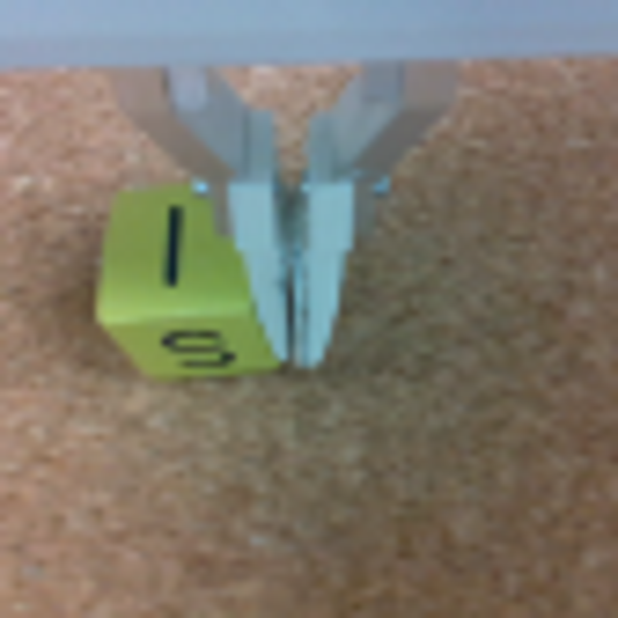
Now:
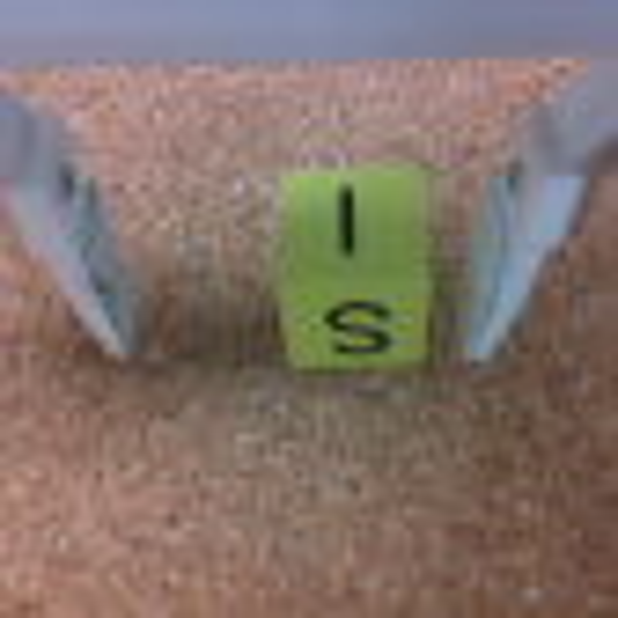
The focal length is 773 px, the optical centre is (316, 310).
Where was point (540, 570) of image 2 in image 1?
[259, 600]
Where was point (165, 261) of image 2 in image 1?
out of view
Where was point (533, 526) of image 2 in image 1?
[261, 556]
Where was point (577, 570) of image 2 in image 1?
[292, 599]
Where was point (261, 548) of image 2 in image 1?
[0, 578]
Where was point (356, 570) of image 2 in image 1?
[89, 600]
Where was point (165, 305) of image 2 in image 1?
out of view
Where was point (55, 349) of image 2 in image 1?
out of view
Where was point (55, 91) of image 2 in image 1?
out of view
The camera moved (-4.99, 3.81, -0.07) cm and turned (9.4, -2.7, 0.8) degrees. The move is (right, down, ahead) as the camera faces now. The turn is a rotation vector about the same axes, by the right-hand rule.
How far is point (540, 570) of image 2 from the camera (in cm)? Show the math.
Same point in image 1: (259, 600)
Lens distortion: small
Corrected for the turn = (259, 600) rotated by (-9.4, 2.7, -0.8) degrees = (298, 755)
Shift in x = 298 − 540 = -242 px
Pixels from centre = 298 − 316 = -18 px
Depth = (focal length × move right − pixels from centre × move ahead) ÷ shift = (773 × (-4.99) − (-18) × (-0.07)) ÷ (-242) = (-3857.27 − 1.26) ÷ (-242) = -3858.53 ÷ (-242) = 15.9 cm
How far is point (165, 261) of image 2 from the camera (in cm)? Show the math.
Same point in image 1: out of view, so can't triangulate
Depth by eye ≈ 21.5 cm
